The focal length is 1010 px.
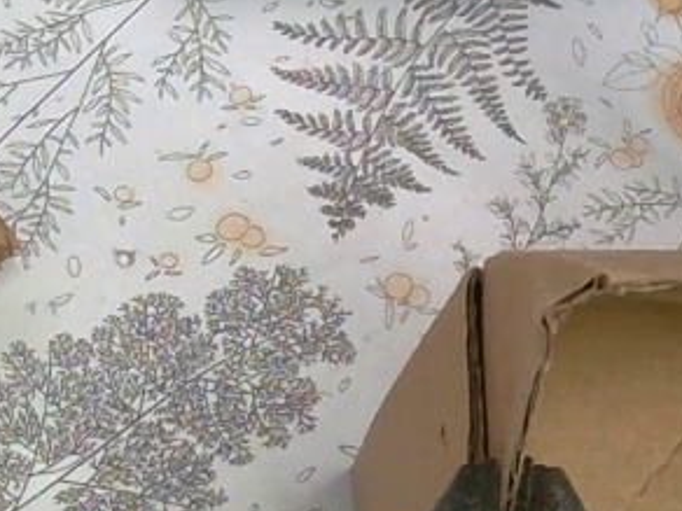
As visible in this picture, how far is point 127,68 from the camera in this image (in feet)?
1.253

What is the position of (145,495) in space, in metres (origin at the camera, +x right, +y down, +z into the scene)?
(-0.059, 0.075, 0.321)

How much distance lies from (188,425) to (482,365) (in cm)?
19.5

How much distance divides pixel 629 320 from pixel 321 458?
17.6 centimetres

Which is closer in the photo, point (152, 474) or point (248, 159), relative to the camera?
point (152, 474)

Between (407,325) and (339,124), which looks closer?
(407,325)

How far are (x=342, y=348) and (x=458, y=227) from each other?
63 millimetres

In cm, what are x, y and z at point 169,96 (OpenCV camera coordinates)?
(-5.8, -5.5, 37.9)

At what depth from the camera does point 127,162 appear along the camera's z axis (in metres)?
0.367

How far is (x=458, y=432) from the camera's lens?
158 mm

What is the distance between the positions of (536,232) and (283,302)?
0.096 meters

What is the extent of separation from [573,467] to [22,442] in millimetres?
210

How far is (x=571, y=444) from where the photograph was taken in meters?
0.167

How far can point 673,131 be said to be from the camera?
1.289 feet

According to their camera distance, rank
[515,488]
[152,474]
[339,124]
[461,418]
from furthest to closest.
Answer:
[339,124]
[152,474]
[461,418]
[515,488]

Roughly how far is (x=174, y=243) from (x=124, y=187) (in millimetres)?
26

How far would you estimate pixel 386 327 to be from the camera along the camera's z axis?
350mm

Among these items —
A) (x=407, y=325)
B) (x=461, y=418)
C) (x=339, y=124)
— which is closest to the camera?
(x=461, y=418)

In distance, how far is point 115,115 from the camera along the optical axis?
0.374m

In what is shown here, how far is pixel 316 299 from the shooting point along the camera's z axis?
35.1cm

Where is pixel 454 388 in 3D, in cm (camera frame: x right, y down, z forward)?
(1.9, 2.2, 16.2)

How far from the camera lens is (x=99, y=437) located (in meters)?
0.327
